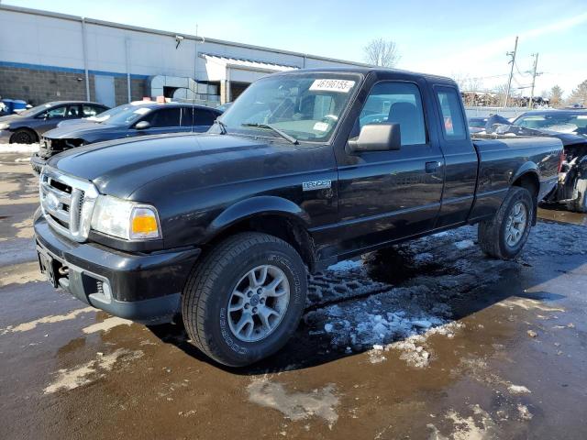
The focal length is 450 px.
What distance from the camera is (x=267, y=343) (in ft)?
9.98

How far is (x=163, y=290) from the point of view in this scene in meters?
2.55

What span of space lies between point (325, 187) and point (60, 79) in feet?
82.1

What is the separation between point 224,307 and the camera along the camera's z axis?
274 centimetres

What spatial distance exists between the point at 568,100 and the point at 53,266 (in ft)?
272

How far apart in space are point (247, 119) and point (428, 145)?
5.34ft

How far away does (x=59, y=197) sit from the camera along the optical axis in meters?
2.90

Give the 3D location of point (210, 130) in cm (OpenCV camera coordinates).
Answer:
(-74, -80, 404)

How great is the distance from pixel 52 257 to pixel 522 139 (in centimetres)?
511

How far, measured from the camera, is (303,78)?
3.88 metres

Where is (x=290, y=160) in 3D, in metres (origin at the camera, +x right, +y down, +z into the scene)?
(-0.02, -0.40, 3.07)

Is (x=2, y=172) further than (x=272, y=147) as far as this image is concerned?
Yes

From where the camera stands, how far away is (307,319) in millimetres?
3686

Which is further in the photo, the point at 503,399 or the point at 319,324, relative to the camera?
the point at 319,324

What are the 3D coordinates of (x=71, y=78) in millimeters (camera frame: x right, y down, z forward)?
(-11788, -7510, 23969)

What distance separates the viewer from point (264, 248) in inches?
113

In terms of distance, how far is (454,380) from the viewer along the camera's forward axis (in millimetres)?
2959

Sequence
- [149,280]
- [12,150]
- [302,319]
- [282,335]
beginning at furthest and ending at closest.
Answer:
1. [12,150]
2. [302,319]
3. [282,335]
4. [149,280]

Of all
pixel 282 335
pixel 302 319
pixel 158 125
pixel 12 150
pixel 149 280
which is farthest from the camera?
pixel 12 150

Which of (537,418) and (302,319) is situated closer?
(537,418)

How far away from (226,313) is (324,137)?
4.83ft

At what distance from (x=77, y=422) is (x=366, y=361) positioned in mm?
1807

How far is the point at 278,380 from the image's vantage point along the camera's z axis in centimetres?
288
